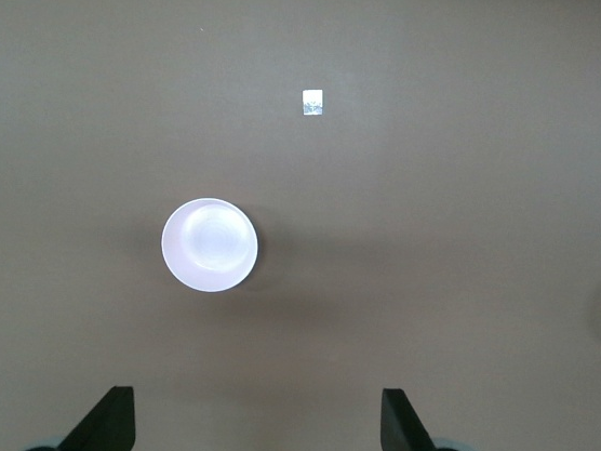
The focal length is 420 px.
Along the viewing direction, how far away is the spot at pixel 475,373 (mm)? 609 millimeters
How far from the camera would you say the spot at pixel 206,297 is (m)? 0.581 meters
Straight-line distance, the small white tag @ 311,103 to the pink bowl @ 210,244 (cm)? 23.0 centimeters
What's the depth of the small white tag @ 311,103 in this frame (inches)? 21.2 inches
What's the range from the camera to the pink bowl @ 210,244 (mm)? 567 millimeters
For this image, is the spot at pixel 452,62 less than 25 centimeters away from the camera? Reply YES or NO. NO
